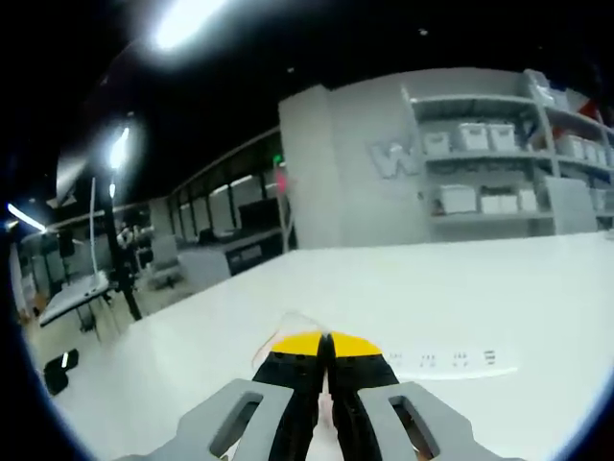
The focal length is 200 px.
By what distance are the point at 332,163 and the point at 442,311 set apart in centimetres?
237.3

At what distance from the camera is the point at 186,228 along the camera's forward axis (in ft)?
14.667

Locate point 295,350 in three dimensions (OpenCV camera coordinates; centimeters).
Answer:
(-1.2, 5.1, 8.4)

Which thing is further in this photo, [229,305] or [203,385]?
[229,305]

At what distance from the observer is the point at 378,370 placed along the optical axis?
6.7 cm

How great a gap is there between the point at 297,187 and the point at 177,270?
2072 mm

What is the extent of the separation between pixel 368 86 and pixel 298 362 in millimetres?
3040

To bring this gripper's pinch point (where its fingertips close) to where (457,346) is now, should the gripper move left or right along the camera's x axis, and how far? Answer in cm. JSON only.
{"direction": "right", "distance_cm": 17.1}

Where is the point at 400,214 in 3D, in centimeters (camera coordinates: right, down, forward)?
(99.3, -30.2, 237.5)

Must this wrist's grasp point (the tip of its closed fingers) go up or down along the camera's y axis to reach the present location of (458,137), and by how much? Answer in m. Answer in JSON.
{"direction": "up", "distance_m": 1.003}

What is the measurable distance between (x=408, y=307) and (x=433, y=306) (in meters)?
0.047

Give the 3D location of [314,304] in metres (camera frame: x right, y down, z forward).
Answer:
(-0.013, 0.138, 0.411)

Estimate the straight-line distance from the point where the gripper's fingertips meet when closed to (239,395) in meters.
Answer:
0.089

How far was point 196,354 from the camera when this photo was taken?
0.252m

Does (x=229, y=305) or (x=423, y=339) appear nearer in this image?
(x=423, y=339)

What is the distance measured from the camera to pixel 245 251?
2109 millimetres

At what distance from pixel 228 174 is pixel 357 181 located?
8.948 feet

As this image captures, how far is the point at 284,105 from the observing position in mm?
2472

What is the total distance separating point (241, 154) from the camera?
11.575 ft

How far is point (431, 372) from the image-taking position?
173mm

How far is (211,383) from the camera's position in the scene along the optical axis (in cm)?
19.2

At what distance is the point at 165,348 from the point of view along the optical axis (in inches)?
10.15

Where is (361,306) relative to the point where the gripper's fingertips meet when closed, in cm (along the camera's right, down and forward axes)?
(6.7, 7.5, 24.3)

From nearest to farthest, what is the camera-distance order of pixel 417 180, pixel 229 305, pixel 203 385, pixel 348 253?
pixel 203 385 < pixel 229 305 < pixel 348 253 < pixel 417 180

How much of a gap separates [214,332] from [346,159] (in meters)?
2.553

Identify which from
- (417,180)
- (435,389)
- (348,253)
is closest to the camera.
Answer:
(435,389)

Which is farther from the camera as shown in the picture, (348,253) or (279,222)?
(279,222)
